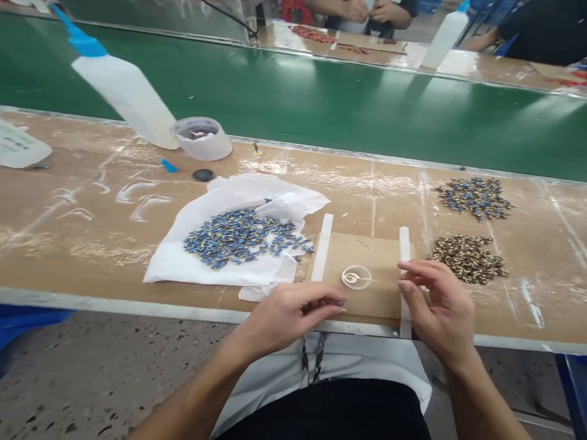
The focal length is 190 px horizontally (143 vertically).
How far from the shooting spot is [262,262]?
11.48 inches

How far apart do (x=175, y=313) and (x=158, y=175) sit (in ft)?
0.981

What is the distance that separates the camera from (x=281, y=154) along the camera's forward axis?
40.9 centimetres

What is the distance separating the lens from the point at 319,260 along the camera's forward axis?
28.9cm

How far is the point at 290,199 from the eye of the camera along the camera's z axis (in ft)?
0.992

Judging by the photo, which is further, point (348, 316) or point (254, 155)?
point (254, 155)

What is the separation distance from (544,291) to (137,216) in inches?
26.04

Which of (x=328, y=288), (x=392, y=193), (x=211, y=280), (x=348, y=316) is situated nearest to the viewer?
(x=328, y=288)

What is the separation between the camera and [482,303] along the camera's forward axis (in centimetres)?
24.1

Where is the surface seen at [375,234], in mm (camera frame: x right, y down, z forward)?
(139, 33, 307)

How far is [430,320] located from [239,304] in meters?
0.228

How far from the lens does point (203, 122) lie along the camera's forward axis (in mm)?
391

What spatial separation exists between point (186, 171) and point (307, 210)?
0.827 feet

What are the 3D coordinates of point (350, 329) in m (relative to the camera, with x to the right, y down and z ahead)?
(0.075, 0.188, 0.243)

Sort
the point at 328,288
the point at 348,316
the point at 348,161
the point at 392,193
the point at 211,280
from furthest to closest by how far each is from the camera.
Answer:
the point at 348,161
the point at 392,193
the point at 211,280
the point at 348,316
the point at 328,288

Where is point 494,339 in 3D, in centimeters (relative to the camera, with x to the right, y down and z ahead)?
(27.2, 21.5, 22.0)

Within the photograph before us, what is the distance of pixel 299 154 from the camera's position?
40.7 cm

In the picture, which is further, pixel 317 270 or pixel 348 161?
pixel 348 161

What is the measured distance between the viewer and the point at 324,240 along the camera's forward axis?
305 mm

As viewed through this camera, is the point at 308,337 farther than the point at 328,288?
Yes

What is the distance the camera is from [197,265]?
0.956ft

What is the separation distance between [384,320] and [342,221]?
0.642 ft

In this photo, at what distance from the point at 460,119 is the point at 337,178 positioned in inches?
49.57
